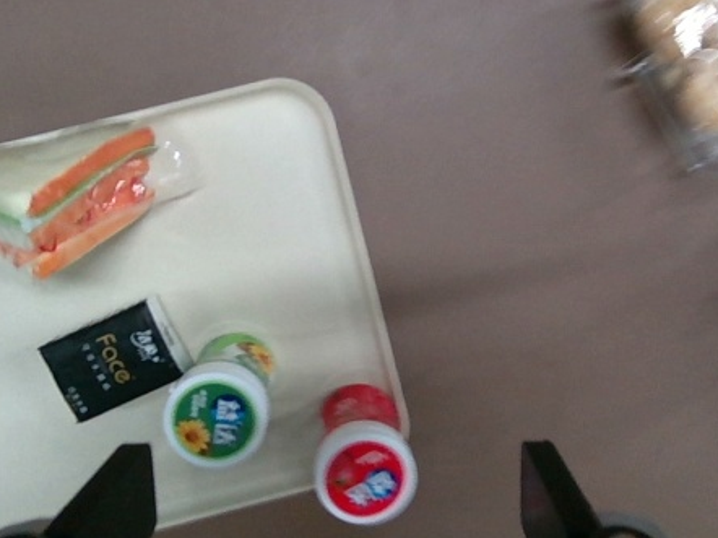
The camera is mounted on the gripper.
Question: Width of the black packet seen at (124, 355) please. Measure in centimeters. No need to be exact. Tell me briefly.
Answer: The true width of the black packet seen at (124, 355) is 5 cm.

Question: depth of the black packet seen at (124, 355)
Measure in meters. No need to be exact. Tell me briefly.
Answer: The black packet seen at (124, 355) lies at roughly 0.38 m from the camera.

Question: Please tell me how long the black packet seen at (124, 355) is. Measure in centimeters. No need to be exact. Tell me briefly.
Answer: The longest measurement of the black packet seen at (124, 355) is around 8 cm.

